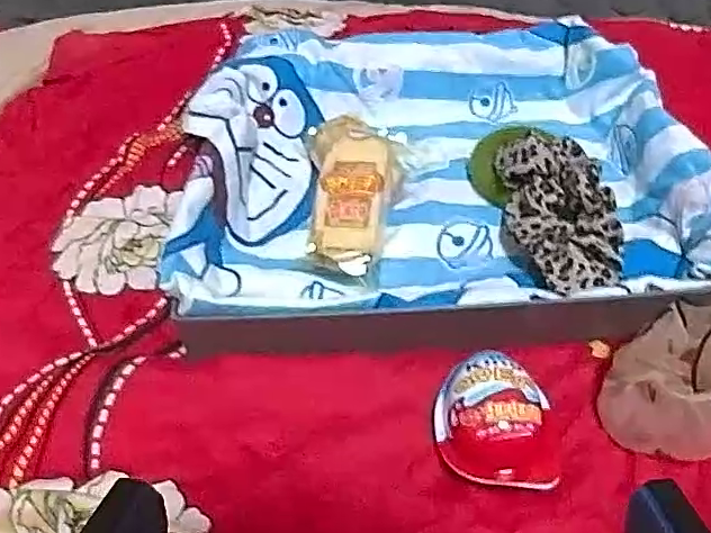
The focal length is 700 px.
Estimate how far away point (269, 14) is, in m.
0.607
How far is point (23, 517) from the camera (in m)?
0.275
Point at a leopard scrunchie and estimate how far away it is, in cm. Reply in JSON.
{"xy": [555, 201], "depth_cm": 39.0}
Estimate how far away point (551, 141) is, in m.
0.423
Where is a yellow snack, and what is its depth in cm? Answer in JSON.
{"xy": [352, 198], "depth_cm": 39.0}
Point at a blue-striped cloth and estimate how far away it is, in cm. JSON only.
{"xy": [414, 117], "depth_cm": 50.1}
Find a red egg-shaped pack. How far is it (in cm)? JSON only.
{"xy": [501, 423], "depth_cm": 29.6}
